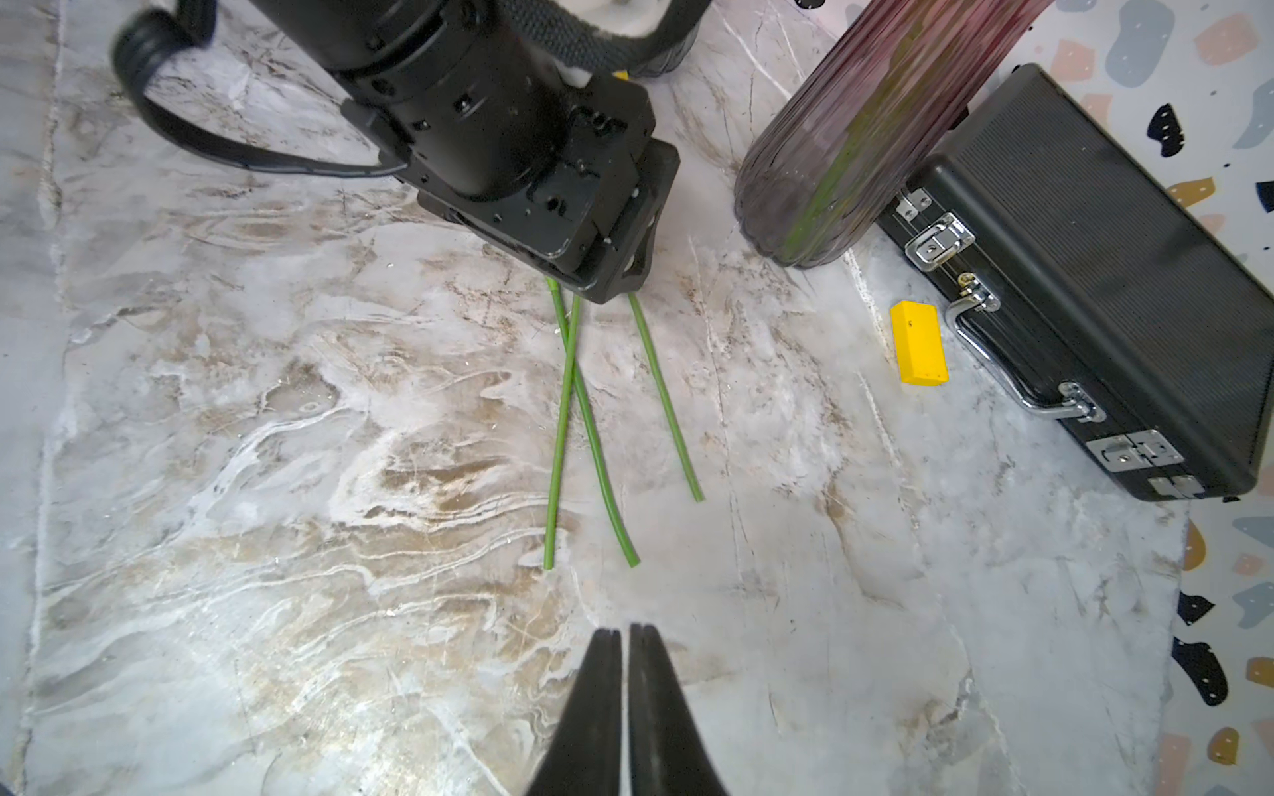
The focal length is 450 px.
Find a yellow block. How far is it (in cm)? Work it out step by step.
Position in the image: (918, 341)
Endpoints: (912, 302), (926, 385)
Size in the image = √((926 − 912)² + (385 − 302)²) = 84 px
Actual size ≈ 6.2 cm
Depth = focal length × actual size ÷ size in the image = 450 × 6.2 ÷ 84 = 33.2 cm
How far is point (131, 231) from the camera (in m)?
0.252
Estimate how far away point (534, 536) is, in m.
0.255
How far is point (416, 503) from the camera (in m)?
0.246
